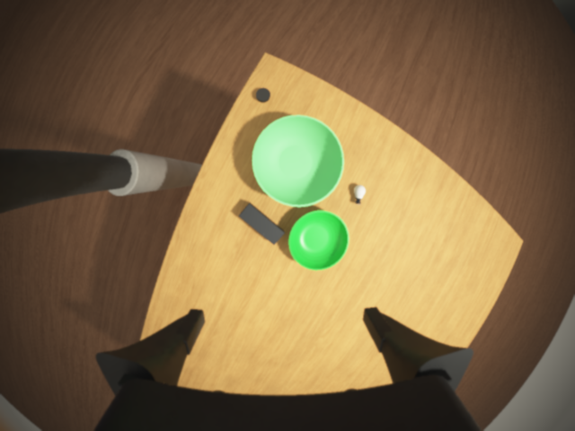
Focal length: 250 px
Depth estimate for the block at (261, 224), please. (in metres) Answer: 0.431 m
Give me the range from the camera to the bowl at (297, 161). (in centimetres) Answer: 44.0 cm
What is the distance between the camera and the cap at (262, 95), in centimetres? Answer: 40.7 cm
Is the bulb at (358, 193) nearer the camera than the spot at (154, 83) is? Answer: yes
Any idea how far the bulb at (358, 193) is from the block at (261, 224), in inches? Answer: 7.3 in
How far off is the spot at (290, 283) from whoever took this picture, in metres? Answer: 0.478 m
